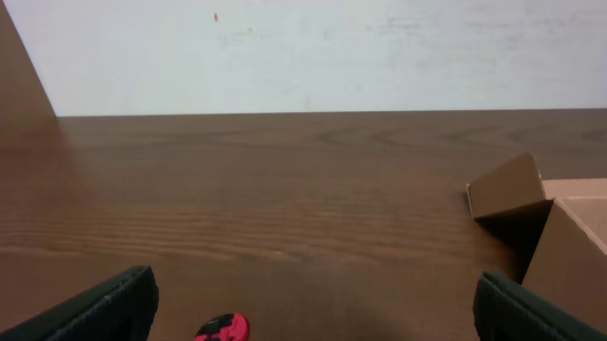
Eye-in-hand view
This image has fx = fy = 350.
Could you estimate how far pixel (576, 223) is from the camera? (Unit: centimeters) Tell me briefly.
Maybe 20.3cm.
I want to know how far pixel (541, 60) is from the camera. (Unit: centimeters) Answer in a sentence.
Pixel (541, 60) sits about 52.3cm away.
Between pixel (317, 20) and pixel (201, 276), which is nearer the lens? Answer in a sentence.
Pixel (201, 276) is nearer.
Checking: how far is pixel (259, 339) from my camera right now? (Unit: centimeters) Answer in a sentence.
It's about 26.1cm away.
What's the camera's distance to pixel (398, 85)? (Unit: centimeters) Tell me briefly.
Somewhere near 57.1cm.
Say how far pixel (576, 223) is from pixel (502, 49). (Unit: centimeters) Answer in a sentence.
It comes to 41.3cm.
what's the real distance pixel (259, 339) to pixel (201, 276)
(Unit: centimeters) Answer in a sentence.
That's roughly 8.6cm.
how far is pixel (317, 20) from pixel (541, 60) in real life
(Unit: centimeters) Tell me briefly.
About 35.9cm.
